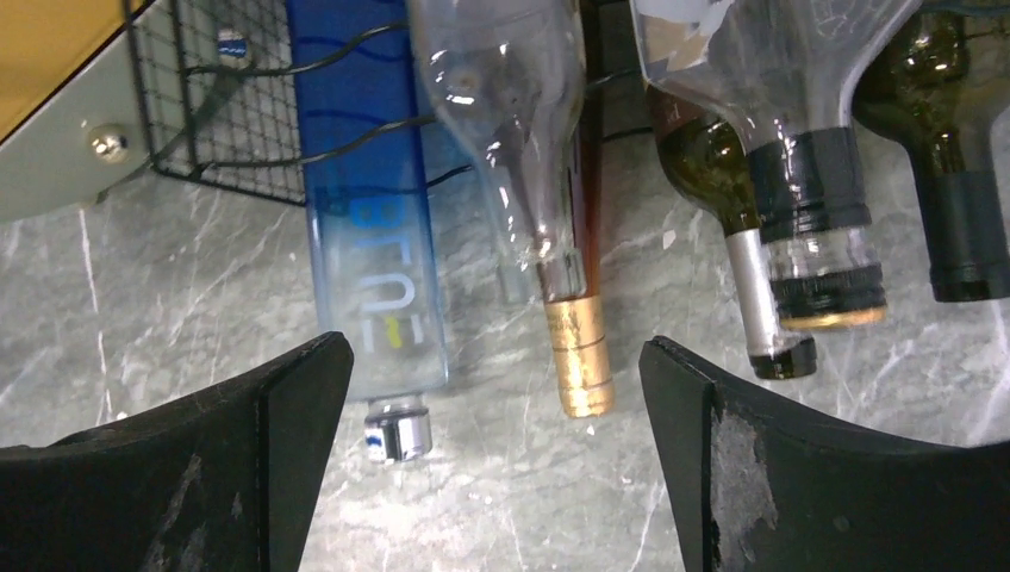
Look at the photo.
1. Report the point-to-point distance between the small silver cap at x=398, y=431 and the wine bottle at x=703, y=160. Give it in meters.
About 0.200 metres
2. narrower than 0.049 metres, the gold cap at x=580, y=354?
Yep
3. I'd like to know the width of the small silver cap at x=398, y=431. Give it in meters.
About 0.033 metres
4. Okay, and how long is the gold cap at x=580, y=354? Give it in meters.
About 0.059 metres
